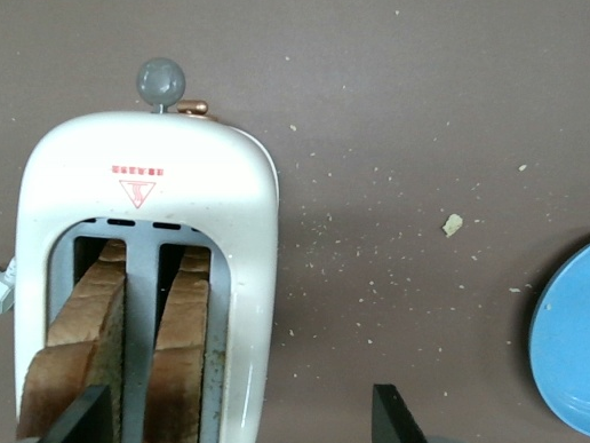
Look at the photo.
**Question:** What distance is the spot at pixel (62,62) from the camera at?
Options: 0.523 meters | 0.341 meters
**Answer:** 0.341 meters

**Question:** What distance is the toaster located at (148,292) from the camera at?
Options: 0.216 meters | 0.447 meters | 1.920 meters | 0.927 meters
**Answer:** 0.216 meters

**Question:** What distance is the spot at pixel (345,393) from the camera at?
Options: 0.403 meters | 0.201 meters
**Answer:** 0.403 meters

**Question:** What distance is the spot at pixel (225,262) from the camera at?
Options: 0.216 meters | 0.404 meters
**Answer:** 0.216 meters

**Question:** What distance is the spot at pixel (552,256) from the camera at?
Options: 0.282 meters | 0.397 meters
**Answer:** 0.397 meters

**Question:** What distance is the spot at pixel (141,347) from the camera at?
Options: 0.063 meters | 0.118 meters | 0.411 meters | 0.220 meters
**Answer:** 0.220 meters

